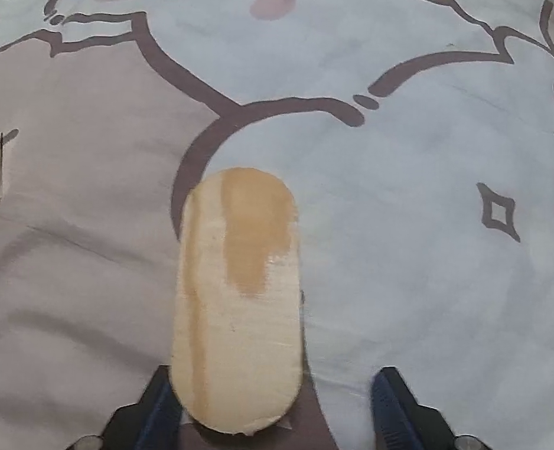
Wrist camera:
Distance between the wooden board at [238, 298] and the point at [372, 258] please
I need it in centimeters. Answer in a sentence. Going straight from the wooden board at [238, 298] to the point at [372, 258] covers 5.9 centimeters.
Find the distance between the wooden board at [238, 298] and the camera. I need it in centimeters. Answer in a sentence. From the viewpoint of this photo, the wooden board at [238, 298] is 10.5 centimeters away.
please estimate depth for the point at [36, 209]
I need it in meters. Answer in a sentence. From the lens, the point at [36, 209] is about 0.138 meters away.
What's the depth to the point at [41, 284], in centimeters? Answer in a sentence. The camera sees the point at [41, 284] at a depth of 12.3 centimeters.
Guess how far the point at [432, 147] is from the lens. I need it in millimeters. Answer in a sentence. Measured from the camera, the point at [432, 147] is 167 millimeters away.
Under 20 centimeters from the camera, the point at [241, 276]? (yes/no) yes
